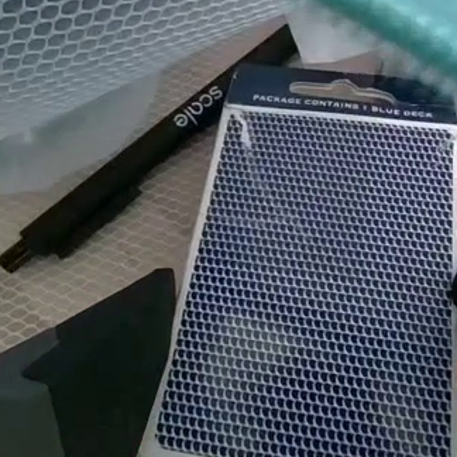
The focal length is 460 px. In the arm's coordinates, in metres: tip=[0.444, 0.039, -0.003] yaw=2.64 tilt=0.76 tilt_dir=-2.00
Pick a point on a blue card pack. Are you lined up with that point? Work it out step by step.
Blue card pack: pixel (312, 265)
Spot straight below the gripper: (321, 291)
Offset right in the picture ≈ -0.002 m
Offset up in the picture ≈ 0.007 m
Picture right, in the arm's axes = (cos(yaw), sin(yaw)) = (cos(2.64), sin(2.64)) = (-0.877, 0.481)
Picture up, in the arm's axes = (-sin(yaw), cos(yaw)) = (-0.481, -0.877)
Move = offset right * picture right + offset up * picture up = -0.002 * (-0.877, 0.481) + 0.007 * (-0.481, -0.877) = (-0.002, -0.007) m
New position = tip + move = (0.444, 0.039) + (-0.002, -0.007) = (0.442, 0.032) m
Length of the move = sqrt((-0.002)^2 + (-0.007)^2) = 0.007 m
Lined up (within 0.02 m)? 0.007 < 0.02, so yes
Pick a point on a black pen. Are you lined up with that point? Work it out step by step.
Black pen: pixel (131, 167)
Spot straight below the gripper: (321, 291)
Offset right in the picture ≈ -0.054 m
Offset up in the picture ≈ 0.039 m
Picture right, in the arm's axes = (cos(yaw), sin(yaw)) = (cos(2.64), sin(2.64)) = (-0.877, 0.481)
Picture up, in the arm's axes = (-sin(yaw), cos(yaw)) = (-0.481, -0.877)
Move = offset right * picture right + offset up * picture up = -0.054 * (-0.877, 0.481) + 0.039 * (-0.481, -0.877) = (0.029, -0.060) m
New position = tip + move = (0.444, 0.039) + (0.029, -0.060) = (0.473, -0.021) m
Length of the move = sqrt(0.029^2 + (-0.060)^2) = 0.067 m
Lined up (within 0.02 m)? 0.067 >= 0.02, so no
